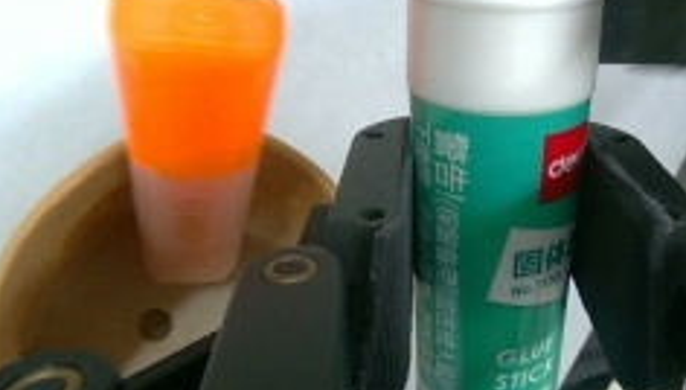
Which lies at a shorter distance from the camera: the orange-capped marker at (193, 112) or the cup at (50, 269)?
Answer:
The orange-capped marker.
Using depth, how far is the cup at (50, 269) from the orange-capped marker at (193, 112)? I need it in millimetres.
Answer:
66 millimetres.
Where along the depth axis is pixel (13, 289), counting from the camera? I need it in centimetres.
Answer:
13.1 centimetres.
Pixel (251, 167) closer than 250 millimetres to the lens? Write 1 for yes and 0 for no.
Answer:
1
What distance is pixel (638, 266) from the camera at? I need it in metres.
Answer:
0.071 metres.
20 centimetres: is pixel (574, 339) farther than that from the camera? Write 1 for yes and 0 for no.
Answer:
1
